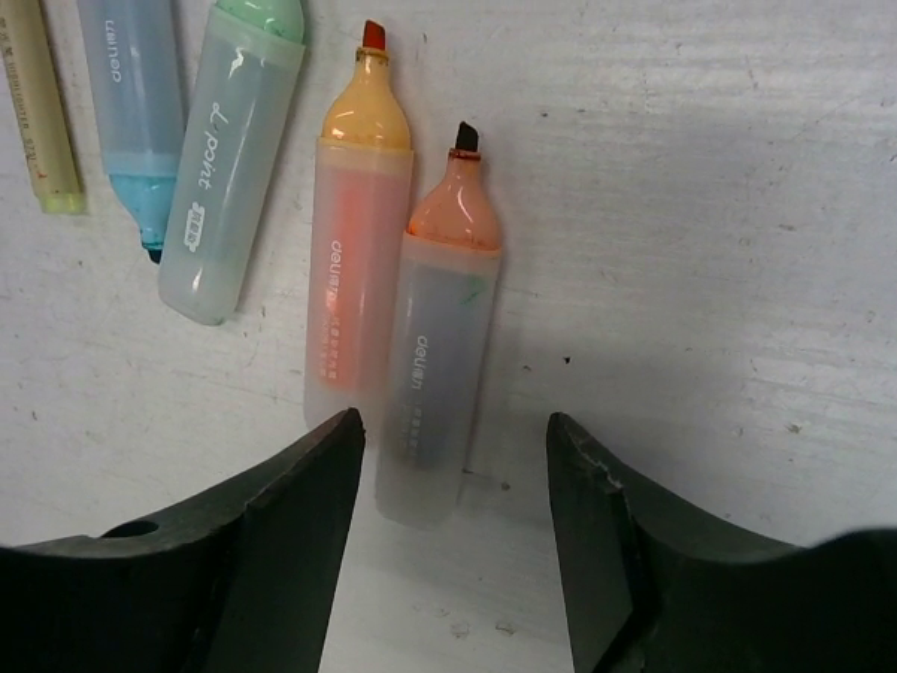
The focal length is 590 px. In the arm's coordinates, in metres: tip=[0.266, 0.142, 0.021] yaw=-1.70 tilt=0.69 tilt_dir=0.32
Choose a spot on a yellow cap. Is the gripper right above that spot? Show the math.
Yellow cap: pixel (57, 203)
Spot straight below the gripper: (453, 425)
Gap right in the picture ≈ -0.126 m
Gap up in the picture ≈ 0.054 m
Picture right, in the arm's axes = (cos(yaw), sin(yaw)) = (cos(-1.70), sin(-1.70)) = (-0.129, -0.992)
Picture up, in the arm's axes = (-sin(yaw), cos(yaw)) = (0.992, -0.129)
Move = gap right × picture right + gap up × picture up = -0.126 × (-0.129, -0.992) + 0.054 × (0.992, -0.129) = (0.070, 0.118) m
New position = tip + move = (0.266, 0.142) + (0.070, 0.118) = (0.336, 0.260) m
Length of the move = √(0.070² + 0.118²) = 0.137 m
Lined up (within 0.02 m)? 0.137 ≥ 0.02, so no
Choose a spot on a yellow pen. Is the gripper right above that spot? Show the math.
Yellow pen: pixel (32, 76)
Spot straight below the gripper: (453, 425)
Gap right in the picture ≈ -0.124 m
Gap up in the picture ≈ 0.088 m
Picture right, in the arm's axes = (cos(yaw), sin(yaw)) = (cos(-1.70), sin(-1.70)) = (-0.129, -0.992)
Picture up, in the arm's axes = (-sin(yaw), cos(yaw)) = (0.992, -0.129)
Move = gap right × picture right + gap up × picture up = -0.124 × (-0.129, -0.992) + 0.088 × (0.992, -0.129) = (0.103, 0.112) m
New position = tip + move = (0.266, 0.142) + (0.103, 0.112) = (0.369, 0.254) m
Length of the move = √(0.103² + 0.112²) = 0.152 m
Lined up (within 0.02 m)? 0.152 ≥ 0.02, so no
